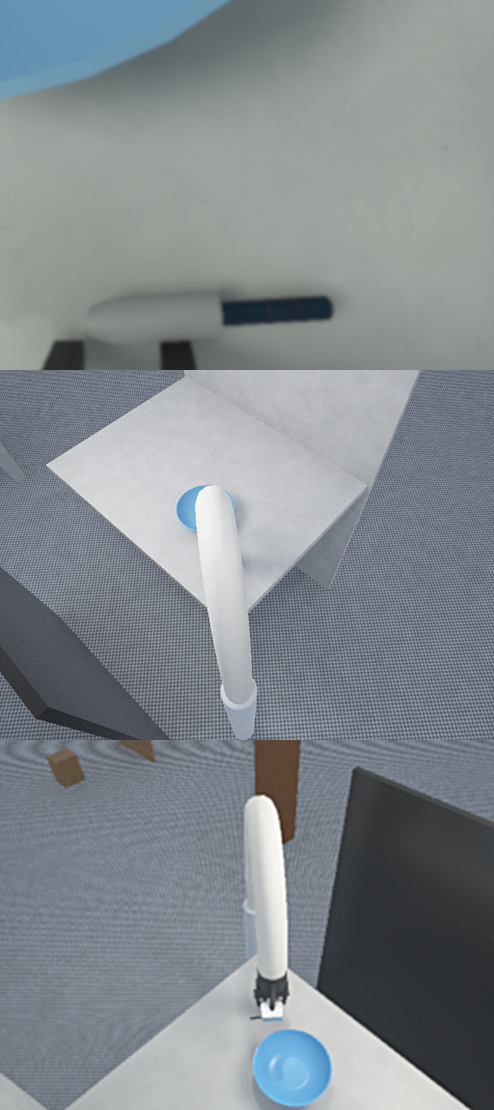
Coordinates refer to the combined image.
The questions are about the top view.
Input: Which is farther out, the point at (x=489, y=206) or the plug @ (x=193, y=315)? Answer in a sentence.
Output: Measured from the camera, the farther of the point at (x=489, y=206) and the plug @ (x=193, y=315) is the point at (x=489, y=206).
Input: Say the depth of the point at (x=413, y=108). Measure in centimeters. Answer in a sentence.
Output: In this image, the depth of the point at (x=413, y=108) is roughly 14.6 centimeters.
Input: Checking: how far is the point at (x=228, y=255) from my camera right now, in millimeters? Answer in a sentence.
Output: The camera is separated from the point at (x=228, y=255) by 144 millimeters.
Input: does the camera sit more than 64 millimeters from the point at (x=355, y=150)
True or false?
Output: true
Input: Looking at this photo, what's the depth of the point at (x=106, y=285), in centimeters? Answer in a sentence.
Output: The range from the camera to the point at (x=106, y=285) is 13.9 centimeters.
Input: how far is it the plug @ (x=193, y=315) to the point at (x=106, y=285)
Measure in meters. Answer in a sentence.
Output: Taking depth into account, the plug @ (x=193, y=315) and the point at (x=106, y=285) are 0.026 meters apart.
